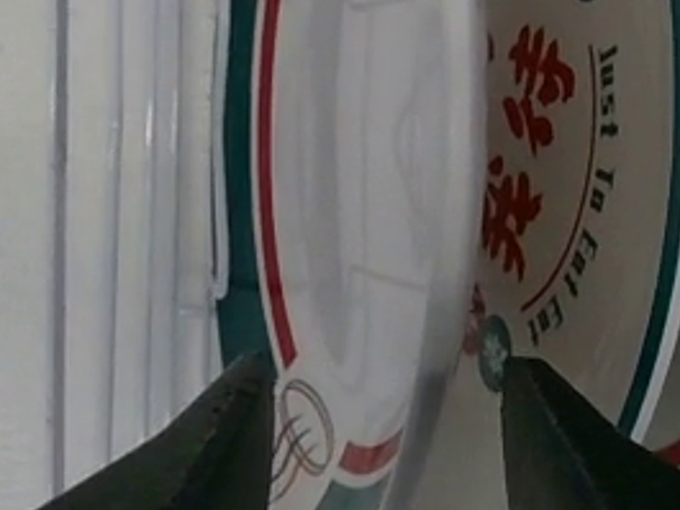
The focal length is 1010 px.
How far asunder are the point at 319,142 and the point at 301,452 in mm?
72

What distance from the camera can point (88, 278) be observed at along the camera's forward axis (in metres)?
0.337

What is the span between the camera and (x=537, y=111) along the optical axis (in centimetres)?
21.2

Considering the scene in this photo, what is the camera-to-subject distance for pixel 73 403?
0.341m

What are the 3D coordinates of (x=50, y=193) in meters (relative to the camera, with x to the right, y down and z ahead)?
(-0.094, -0.020, 0.334)

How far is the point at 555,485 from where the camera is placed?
0.321 feet

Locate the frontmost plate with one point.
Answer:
(347, 65)

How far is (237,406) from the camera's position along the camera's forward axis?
0.400 feet

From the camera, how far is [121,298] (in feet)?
1.111

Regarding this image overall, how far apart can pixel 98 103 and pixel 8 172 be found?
0.037 metres

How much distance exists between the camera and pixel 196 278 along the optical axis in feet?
1.112

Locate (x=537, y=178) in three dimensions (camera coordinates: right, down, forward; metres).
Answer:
(0.042, -0.016, 0.212)

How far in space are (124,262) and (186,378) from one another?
0.044 meters

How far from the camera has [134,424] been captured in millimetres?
343

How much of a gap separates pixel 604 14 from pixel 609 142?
0.079 feet
